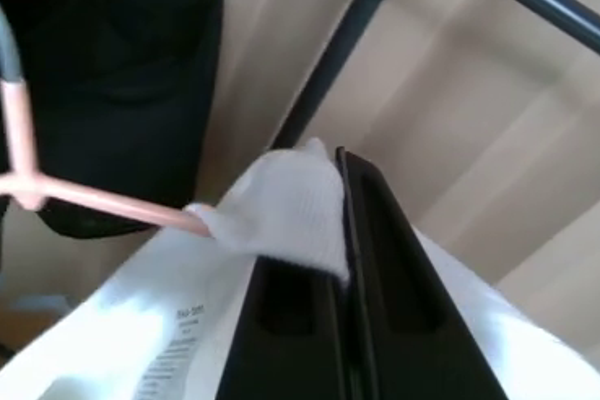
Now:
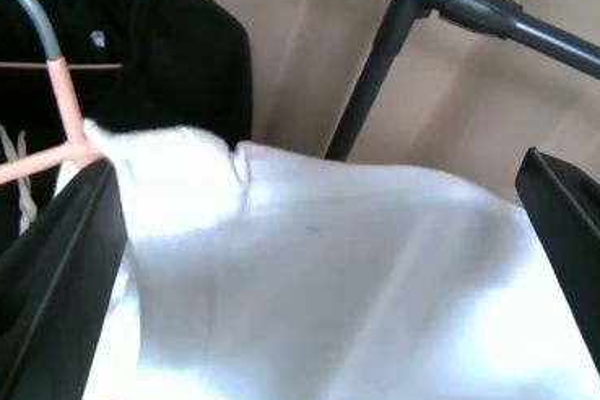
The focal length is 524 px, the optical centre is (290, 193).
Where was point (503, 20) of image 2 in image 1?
out of view
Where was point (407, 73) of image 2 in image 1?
[387, 32]
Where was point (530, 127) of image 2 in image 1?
[503, 104]
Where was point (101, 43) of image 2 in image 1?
out of view
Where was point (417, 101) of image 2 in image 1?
[394, 63]
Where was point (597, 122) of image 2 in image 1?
[573, 104]
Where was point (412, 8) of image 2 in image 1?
out of view
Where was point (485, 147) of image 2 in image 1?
[457, 118]
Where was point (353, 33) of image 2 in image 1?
out of view
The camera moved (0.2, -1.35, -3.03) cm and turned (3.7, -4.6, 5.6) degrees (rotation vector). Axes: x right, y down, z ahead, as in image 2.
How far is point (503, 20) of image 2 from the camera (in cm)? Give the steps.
Same point in image 1: out of view, so can't triangulate
Depth: about 35.6 cm
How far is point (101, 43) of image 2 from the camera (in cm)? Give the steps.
Same point in image 1: out of view, so can't triangulate
Depth: about 53.2 cm
